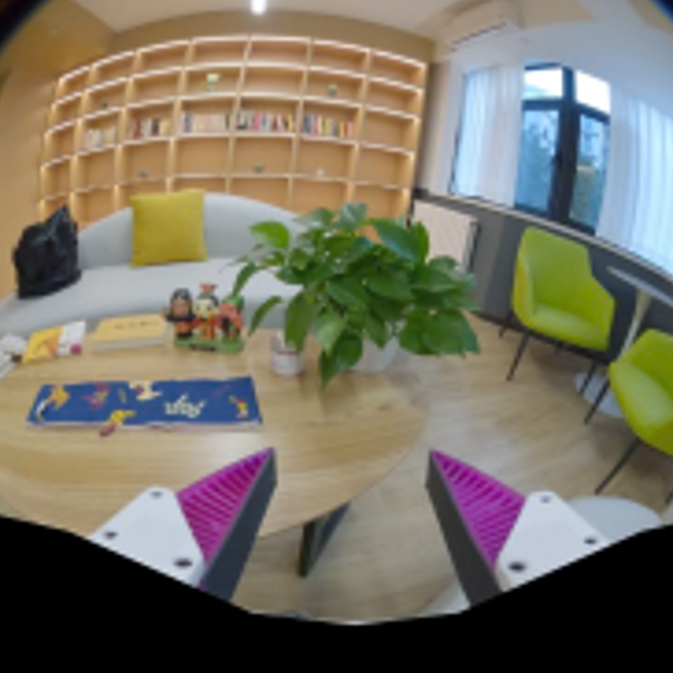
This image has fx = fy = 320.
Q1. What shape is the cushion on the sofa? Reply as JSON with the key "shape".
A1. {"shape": "square"}

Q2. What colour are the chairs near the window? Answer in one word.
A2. Green

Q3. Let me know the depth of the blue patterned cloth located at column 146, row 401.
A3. Approx. 50.9 cm

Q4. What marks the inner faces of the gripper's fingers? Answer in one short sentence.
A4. They have a row of parallel ridges.

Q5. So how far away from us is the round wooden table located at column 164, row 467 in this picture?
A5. Approx. 40.0 cm

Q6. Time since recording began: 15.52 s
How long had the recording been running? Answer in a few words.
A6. 15.52 seconds

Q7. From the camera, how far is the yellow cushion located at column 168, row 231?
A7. Approx. 135.7 cm

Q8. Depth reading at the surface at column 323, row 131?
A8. Approx. 265.4 cm

